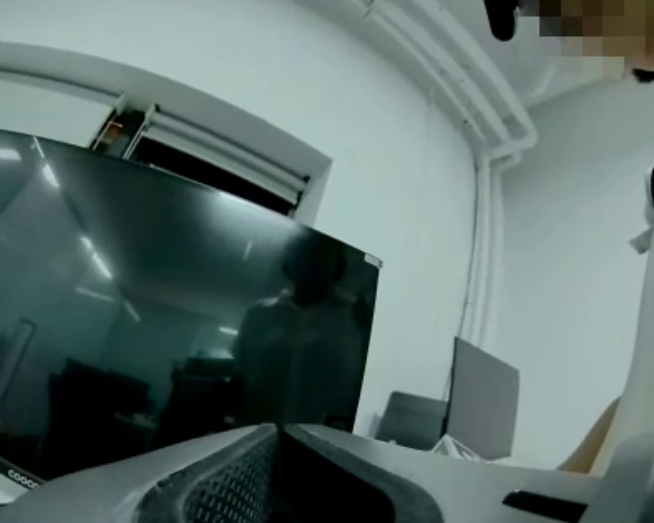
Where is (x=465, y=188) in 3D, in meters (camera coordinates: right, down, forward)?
(0.905, -0.487, 1.598)

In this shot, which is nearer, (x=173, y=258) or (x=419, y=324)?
(x=173, y=258)

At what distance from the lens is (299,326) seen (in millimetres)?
257

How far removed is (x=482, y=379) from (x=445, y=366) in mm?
558

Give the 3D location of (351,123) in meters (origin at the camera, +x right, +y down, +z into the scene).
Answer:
(0.121, -0.611, 1.088)

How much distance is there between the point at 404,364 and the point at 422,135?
1.238 meters

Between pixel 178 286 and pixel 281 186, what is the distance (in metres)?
0.931

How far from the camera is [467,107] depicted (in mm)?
1589

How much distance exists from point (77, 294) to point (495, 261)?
1.833 meters

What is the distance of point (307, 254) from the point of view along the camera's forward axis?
292mm

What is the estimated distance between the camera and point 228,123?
871mm

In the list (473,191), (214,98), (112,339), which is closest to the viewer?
(112,339)

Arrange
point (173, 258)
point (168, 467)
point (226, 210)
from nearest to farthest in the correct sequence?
point (168, 467)
point (173, 258)
point (226, 210)

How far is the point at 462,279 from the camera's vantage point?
1403 mm

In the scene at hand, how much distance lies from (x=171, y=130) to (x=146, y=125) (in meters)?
0.101

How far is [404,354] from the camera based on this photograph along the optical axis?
1047 millimetres

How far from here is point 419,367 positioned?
109.5cm

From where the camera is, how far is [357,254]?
1.079ft

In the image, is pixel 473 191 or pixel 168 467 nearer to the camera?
pixel 168 467

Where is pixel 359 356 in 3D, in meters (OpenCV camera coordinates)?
(0.040, 0.108, 0.279)

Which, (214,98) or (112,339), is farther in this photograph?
(214,98)

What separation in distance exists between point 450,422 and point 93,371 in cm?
75.6

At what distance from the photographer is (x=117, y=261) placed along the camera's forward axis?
0.190 meters
